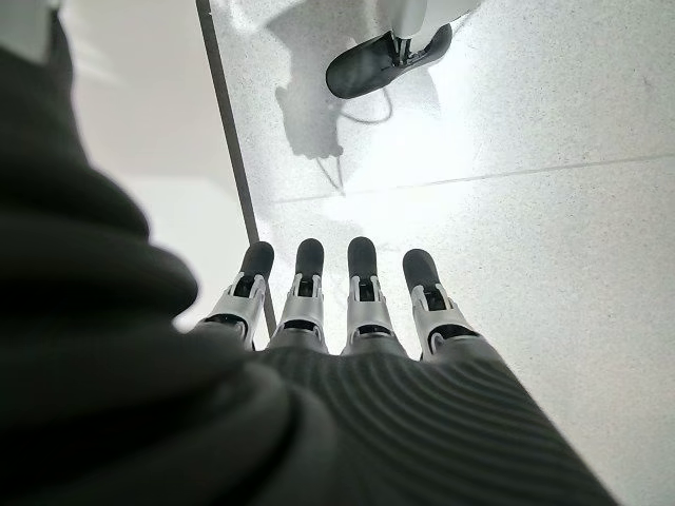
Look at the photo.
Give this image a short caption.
Robotic fingers above a pale floor
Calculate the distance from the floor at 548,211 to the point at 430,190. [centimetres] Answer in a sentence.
I get 18.0 centimeters.
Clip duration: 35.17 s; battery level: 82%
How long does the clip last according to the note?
The clip lasts 35.17 s.
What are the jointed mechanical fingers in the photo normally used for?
Gripping and handling objects
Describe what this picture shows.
A robotic hand with four dark-tipped, silvery fingers reaches over a pale speckled floor, with another dark-tipped mechanical part and shadows near the top.
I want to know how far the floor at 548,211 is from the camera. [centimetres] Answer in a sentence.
I'd estimate 52.9 centimeters.
